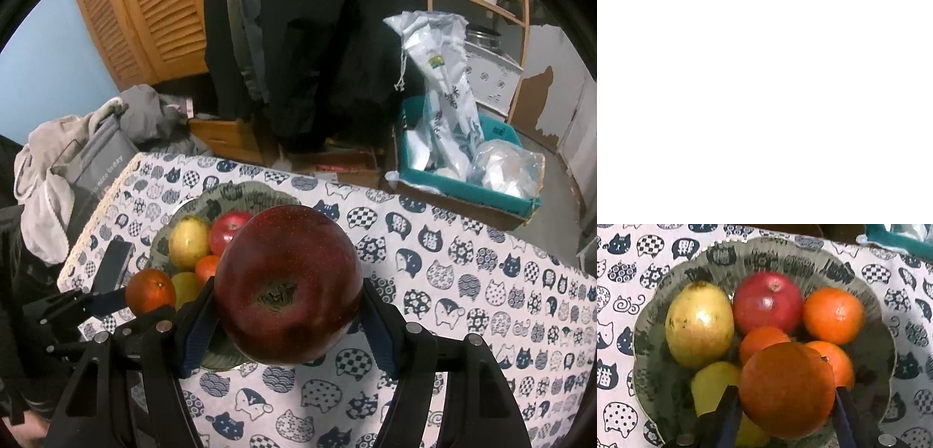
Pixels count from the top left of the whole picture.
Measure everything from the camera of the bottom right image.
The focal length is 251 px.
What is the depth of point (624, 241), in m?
0.280
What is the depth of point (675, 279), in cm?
25.5
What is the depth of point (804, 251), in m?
0.310
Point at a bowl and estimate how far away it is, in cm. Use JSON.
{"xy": [885, 337], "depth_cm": 23.3}
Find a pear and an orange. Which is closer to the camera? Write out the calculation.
Pear: pixel (700, 323), depth ≈ 20.1 cm
Orange: pixel (787, 389), depth ≈ 9.8 cm
Compare the depths: 9.8 < 20.1
Closer: orange
